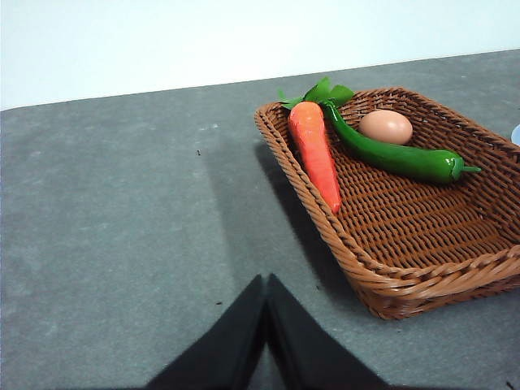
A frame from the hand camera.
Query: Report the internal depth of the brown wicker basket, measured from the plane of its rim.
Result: 5.5 centimetres
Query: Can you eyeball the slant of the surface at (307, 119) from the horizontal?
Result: 24 deg
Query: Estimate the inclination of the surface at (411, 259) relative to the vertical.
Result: 89 deg
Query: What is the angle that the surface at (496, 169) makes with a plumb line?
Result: 28 deg
